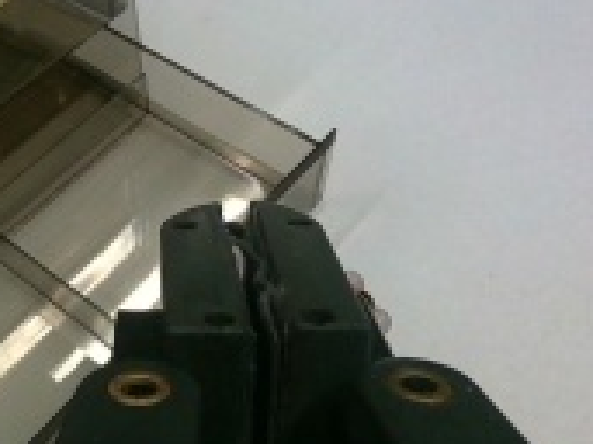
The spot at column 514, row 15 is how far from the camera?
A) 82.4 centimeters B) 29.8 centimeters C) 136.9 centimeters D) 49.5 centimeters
B
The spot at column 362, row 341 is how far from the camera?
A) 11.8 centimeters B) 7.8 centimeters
B
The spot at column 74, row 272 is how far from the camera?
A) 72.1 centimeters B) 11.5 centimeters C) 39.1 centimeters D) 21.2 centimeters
D
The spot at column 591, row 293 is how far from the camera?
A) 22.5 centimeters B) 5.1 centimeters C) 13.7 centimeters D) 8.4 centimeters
A
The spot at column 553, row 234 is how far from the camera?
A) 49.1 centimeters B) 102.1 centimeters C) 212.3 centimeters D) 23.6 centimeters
D
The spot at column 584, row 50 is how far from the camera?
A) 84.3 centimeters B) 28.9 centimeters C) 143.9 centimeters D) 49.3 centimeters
B
